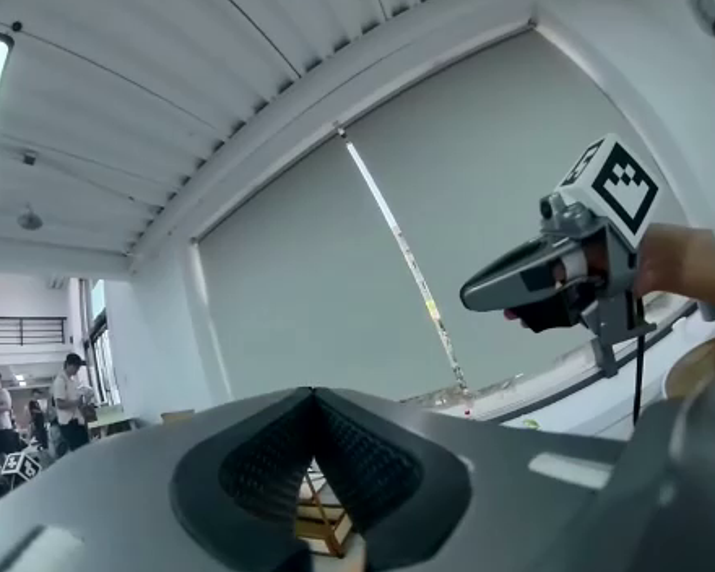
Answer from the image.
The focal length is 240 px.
### is the camera less than 0.8 metres away from the surface at <252, 322>
True or false?
False

### Please report the distance between the lens and the surface at <468, 145>. Report lengths in meters. Roughly is fine.
1.3 metres

### Depth comparison between the surface at <114, 410> and the surface at <309, 65>: which is farther?
The surface at <114, 410>

